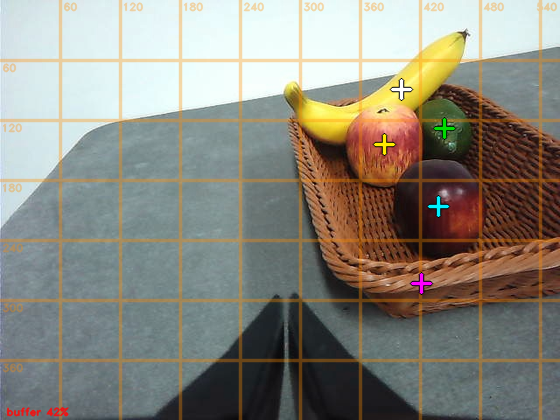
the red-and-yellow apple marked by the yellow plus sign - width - 68 millimetres
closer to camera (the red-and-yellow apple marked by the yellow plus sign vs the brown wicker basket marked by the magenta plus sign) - the brown wicker basket
